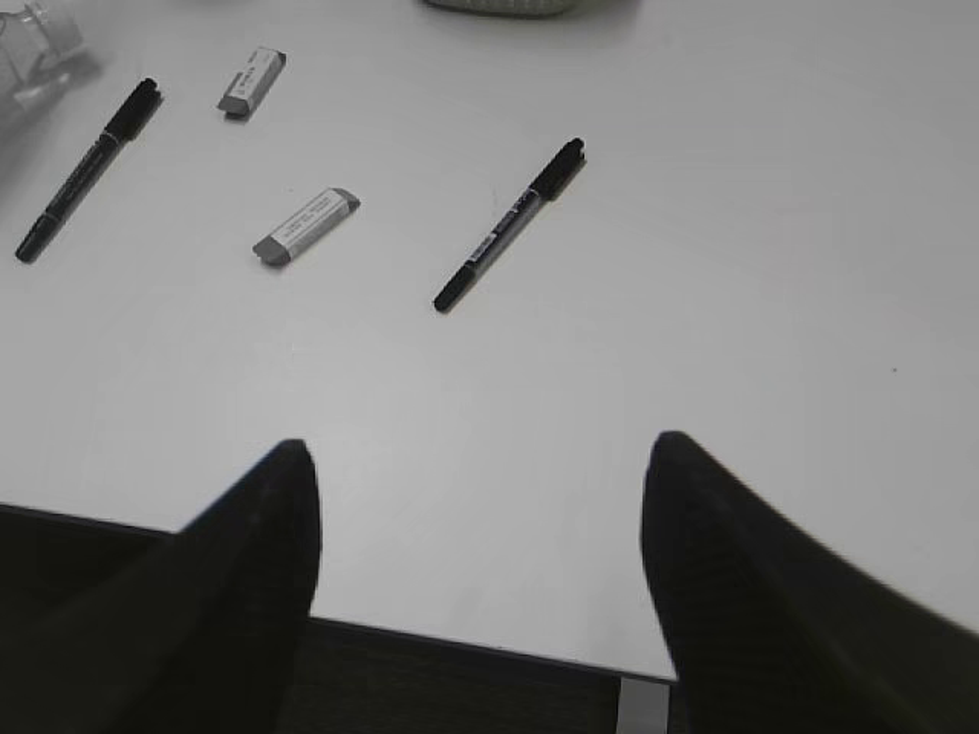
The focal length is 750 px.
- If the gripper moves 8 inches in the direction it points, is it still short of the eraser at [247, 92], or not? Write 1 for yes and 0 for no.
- 1
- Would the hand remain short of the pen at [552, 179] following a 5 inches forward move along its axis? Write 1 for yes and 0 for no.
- 1
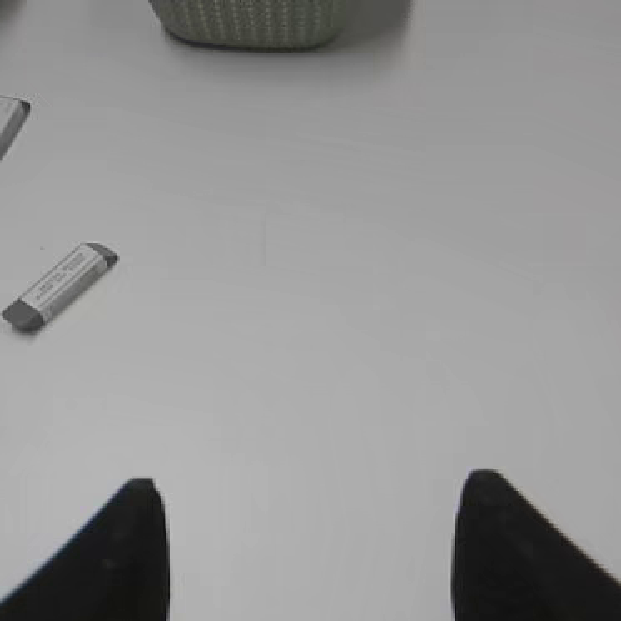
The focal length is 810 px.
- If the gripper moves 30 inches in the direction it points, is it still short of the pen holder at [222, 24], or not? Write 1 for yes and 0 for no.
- 0
